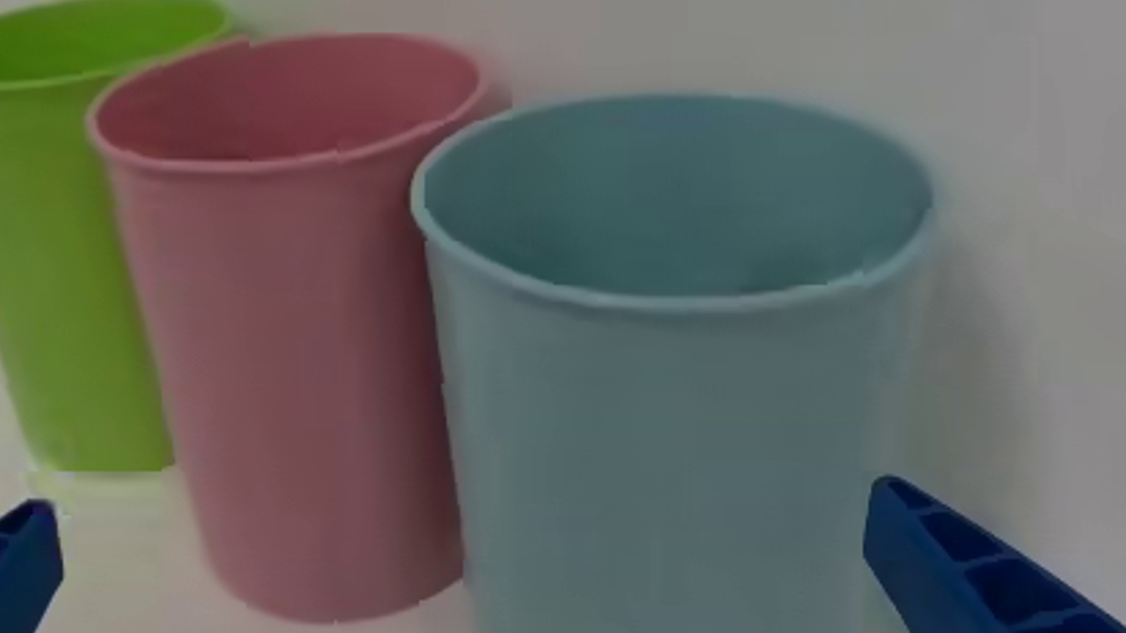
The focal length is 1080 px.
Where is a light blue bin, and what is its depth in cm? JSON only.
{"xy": [672, 393], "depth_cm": 28.8}
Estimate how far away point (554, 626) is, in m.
0.35
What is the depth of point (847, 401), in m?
0.30
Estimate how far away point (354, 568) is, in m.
0.46
